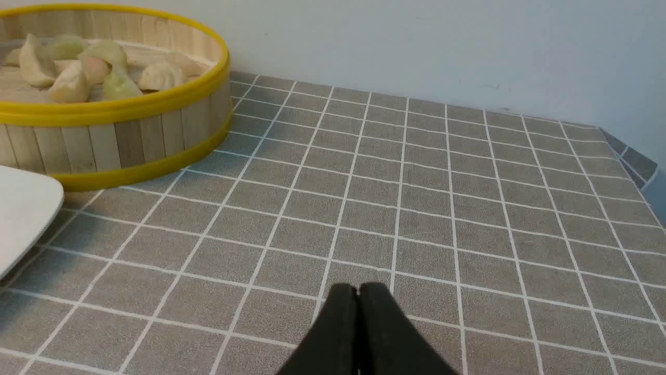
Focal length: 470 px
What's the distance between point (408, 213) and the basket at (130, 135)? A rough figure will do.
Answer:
~234 mm
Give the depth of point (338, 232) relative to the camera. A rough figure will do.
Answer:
~376 mm
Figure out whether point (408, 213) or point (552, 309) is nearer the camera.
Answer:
point (552, 309)
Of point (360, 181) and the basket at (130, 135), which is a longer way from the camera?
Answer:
point (360, 181)
